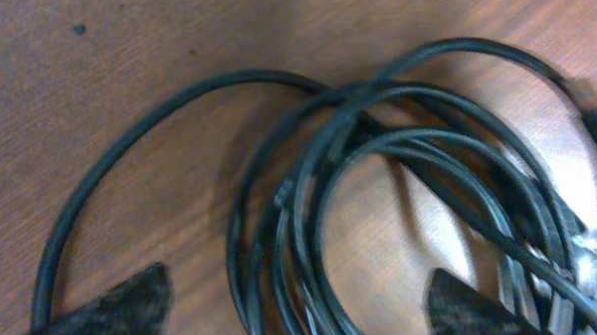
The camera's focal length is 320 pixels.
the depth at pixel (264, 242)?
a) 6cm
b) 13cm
b) 13cm
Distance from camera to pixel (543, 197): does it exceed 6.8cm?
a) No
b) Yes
b) Yes
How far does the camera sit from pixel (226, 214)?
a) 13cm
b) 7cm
a) 13cm
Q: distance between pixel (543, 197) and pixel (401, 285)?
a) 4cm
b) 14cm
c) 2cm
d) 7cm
d) 7cm
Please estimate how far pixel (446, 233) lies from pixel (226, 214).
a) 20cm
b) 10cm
b) 10cm
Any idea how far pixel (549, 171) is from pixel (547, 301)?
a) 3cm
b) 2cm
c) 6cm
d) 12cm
c) 6cm
